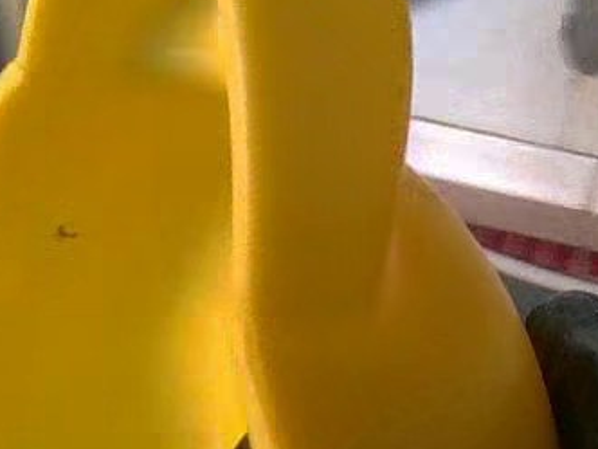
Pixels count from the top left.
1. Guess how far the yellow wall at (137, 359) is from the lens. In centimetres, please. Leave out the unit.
15.0
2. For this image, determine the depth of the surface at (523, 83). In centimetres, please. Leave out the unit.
44.1
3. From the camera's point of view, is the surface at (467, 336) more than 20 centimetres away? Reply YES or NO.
NO.
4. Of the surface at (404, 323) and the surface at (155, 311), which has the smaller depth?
surface at (404, 323)
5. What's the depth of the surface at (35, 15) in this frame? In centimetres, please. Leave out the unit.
9.7
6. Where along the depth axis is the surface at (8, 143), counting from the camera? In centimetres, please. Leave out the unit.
12.0
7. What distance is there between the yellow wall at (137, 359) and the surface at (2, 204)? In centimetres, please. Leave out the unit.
4.1
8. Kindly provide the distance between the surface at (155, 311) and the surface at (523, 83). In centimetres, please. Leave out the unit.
35.2
